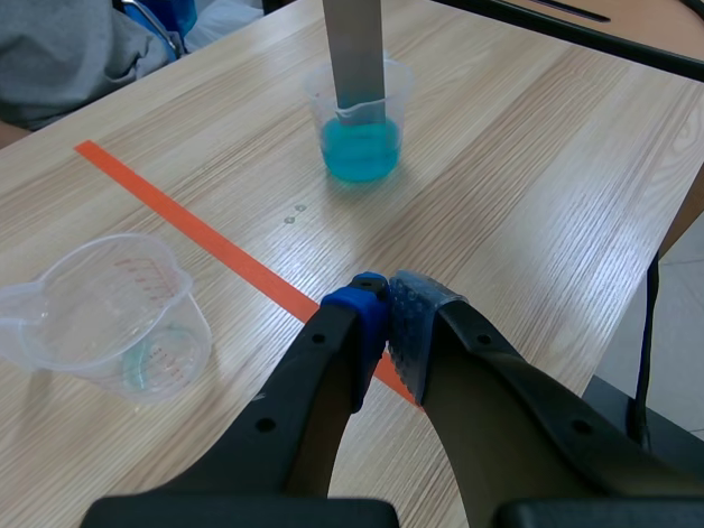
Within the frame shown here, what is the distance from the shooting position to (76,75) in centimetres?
70.6

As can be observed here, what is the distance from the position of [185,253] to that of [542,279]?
30.4 cm

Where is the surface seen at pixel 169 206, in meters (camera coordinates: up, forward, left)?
(0.055, 0.421, 0.174)

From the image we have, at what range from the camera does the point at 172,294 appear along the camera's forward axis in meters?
0.315

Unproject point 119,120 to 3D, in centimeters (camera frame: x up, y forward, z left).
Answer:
(16.6, 50.9, 26.9)

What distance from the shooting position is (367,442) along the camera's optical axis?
0.285 metres

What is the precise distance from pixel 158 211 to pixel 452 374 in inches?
15.76

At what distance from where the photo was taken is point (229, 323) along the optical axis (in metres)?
0.341

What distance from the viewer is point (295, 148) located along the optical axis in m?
0.471

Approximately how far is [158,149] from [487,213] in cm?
34.8

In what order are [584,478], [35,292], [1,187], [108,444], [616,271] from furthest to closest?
[1,187], [616,271], [108,444], [35,292], [584,478]

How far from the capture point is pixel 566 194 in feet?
1.379

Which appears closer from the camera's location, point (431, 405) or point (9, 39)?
point (431, 405)

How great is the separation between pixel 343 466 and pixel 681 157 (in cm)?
45.4

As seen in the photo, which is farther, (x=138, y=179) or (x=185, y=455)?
(x=138, y=179)

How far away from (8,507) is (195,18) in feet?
7.729

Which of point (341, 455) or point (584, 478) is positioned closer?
point (584, 478)

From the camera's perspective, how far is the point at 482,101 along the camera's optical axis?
1.693 ft

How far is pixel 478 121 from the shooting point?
0.493 metres

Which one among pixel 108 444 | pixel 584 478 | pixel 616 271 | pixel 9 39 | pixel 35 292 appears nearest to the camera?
pixel 584 478

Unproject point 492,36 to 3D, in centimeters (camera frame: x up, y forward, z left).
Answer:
(31.7, 61.3, -19.5)

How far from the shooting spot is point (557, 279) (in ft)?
1.181

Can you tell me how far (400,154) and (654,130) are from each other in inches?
11.10
